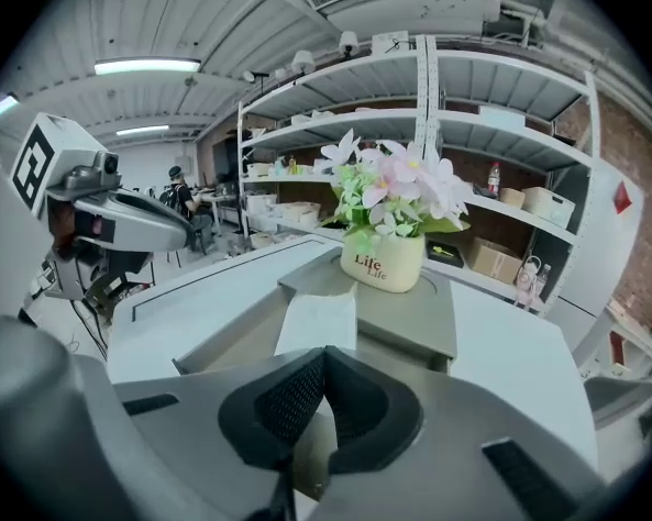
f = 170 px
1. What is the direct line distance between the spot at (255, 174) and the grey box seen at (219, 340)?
It comes to 185.3 centimetres.
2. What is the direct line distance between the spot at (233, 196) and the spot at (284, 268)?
It comes to 302.8 centimetres.
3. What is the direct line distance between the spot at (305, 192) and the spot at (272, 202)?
It comes to 46.5 centimetres.
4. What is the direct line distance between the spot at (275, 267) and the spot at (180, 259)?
It comes to 262.2 centimetres.
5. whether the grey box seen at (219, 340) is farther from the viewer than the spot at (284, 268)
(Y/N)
N
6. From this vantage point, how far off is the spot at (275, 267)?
Depth: 36.5 centimetres.
